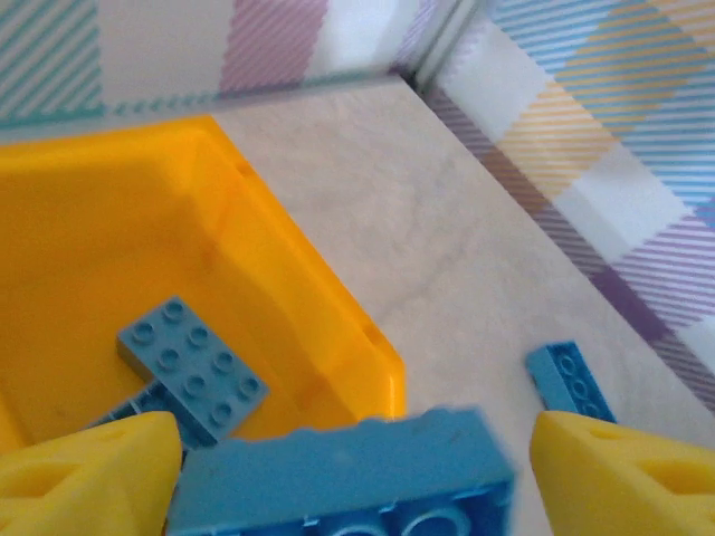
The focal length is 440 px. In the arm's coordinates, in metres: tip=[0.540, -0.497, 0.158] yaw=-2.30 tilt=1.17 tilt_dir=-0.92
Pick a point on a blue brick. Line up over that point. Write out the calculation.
Blue brick: pixel (564, 382)
Where the gripper would land: (354, 435)
Offset right in the image ≈ 0.194 m
Offset up in the image ≈ 0.088 m
Image right, in the arm's axes = (cos(yaw), sin(yaw)) = (cos(-2.30), sin(-2.30)) = (-0.666, -0.746)
Image up, in the arm's axes = (-sin(yaw), cos(yaw)) = (0.746, -0.666)
Move = offset right * image right + offset up * image up = 0.194 * (-0.666, -0.746) + 0.088 * (0.746, -0.666) = (-0.064, -0.203) m
Goal = tip + move = (0.540, -0.497) + (-0.064, -0.203) = (0.476, -0.700) m
Distance to move = sqrt((-0.064)^2 + (-0.203)^2) = 0.213 m
Lined up before the move (within 0.02 m)? 0.213 >= 0.02, so no
